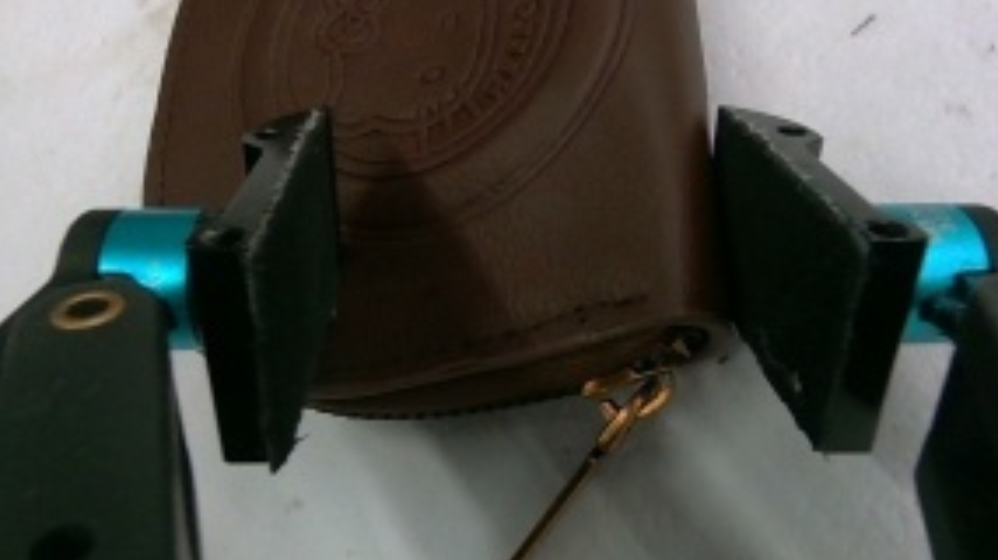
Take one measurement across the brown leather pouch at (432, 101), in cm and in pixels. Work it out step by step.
Physical size ≈ 7.5 cm
Edge pixels: (158, 116), (703, 87)
Size in pixels = √((703 - 158)² + (116 - 87)²) = 546 px
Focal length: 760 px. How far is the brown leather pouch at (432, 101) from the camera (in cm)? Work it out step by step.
Depth = focal length × physical size / size in pixels = 760 × 7.5 / 546 = 10.4 cm
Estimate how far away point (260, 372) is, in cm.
7.0
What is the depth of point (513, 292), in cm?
8.4
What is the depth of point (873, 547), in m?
0.085
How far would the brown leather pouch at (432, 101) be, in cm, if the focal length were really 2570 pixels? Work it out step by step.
Depth = focal length × physical size / size in pixels = 2570 × 7.5 / 546 = 35.3 cm
